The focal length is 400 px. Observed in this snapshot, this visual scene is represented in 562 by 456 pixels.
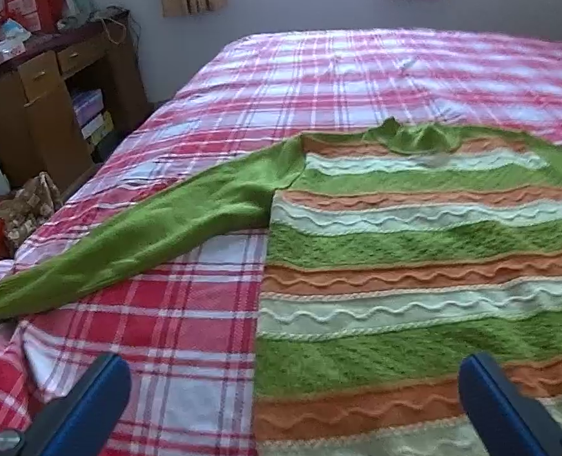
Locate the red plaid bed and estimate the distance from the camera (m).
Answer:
(187, 357), 0.298 m

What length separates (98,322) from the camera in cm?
32.8

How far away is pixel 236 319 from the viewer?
0.320m

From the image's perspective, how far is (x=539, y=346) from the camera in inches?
9.80

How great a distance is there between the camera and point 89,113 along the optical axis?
1849mm

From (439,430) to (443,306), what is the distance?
104mm

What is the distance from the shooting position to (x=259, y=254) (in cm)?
37.9

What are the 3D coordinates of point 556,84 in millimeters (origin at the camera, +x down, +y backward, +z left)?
(-353, -734, -659)

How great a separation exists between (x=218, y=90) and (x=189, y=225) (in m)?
0.521

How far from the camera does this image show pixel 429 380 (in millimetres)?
250

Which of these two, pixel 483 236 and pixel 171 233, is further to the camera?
pixel 171 233

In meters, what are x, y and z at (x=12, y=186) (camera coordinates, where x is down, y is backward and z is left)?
(-0.207, -1.546, 1.269)

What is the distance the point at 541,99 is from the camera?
0.654 metres

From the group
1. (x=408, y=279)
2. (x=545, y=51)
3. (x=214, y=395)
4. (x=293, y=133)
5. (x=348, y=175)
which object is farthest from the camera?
(x=545, y=51)

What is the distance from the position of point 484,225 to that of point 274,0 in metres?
2.124

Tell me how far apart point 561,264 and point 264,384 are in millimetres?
289

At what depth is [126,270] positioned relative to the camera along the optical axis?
1.202ft

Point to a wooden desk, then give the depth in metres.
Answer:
[44,105], 1.421 metres

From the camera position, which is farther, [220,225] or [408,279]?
[220,225]
